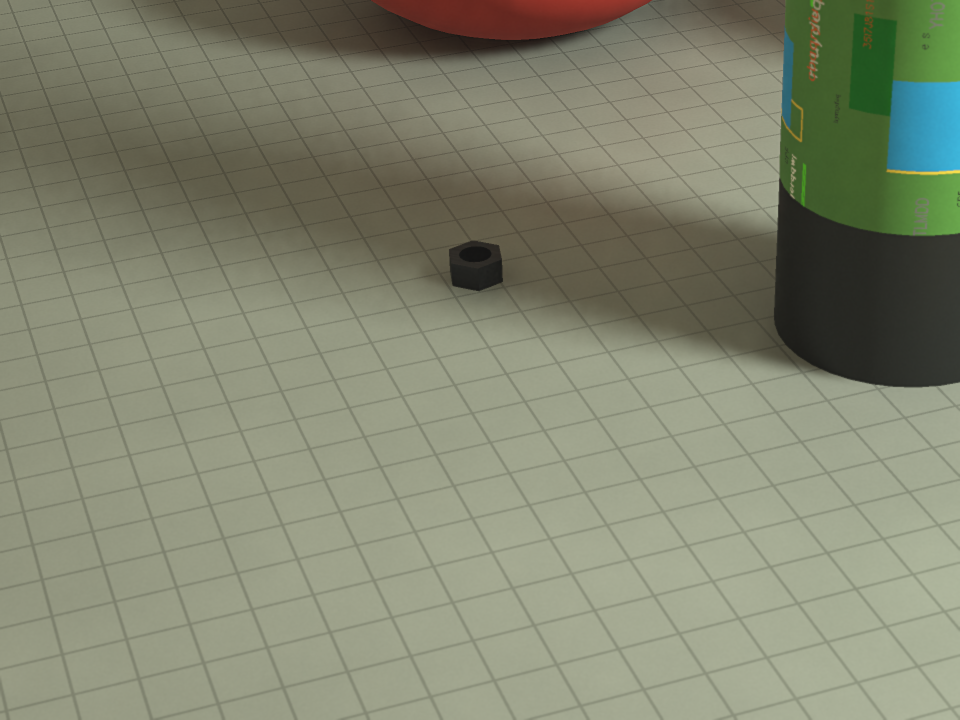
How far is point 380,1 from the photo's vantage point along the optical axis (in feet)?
2.15

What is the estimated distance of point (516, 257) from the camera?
0.56 meters

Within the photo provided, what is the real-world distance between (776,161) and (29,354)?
8.33 inches

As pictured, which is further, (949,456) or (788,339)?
(788,339)

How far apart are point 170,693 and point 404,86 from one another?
0.907ft

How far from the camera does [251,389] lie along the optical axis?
50.6 centimetres

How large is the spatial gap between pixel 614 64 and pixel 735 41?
4.1cm

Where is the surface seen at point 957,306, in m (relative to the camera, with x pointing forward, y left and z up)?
(0.485, -0.108, 0.012)

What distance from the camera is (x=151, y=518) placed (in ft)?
1.52

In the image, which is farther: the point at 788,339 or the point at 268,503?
the point at 788,339

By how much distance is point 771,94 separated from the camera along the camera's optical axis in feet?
2.07

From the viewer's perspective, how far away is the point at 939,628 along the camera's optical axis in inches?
16.64

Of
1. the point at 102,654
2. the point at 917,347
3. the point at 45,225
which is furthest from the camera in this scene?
the point at 45,225

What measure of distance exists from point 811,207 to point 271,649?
6.30 inches

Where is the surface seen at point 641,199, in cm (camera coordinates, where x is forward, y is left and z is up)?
(57.9, -4.4, 4.3)

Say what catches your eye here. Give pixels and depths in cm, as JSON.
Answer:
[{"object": "nut", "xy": [475, 265], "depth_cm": 53.8}]

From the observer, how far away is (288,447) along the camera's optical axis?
19.10 inches

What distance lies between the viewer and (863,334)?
1.614 ft
